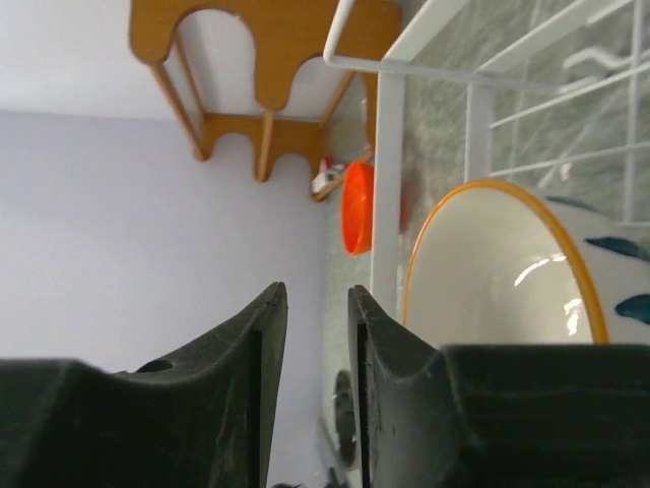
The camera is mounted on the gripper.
Which direction should the gripper move sideways to line up with the white bowl at (x=515, y=264)?
Answer:
Right
The dish rack at (x=380, y=258) is where the white bowl at (x=515, y=264) has to end up. Which way does it move, left or right?
Answer:
Left
